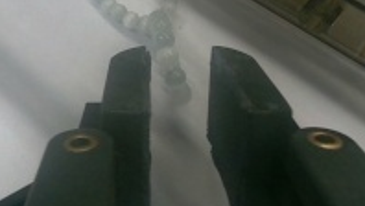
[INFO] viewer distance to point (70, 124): 11.7 centimetres
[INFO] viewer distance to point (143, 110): 7.6 centimetres
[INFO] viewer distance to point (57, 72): 12.5 centimetres
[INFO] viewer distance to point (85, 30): 13.5 centimetres
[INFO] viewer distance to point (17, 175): 10.6 centimetres
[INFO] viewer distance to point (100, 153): 6.8 centimetres
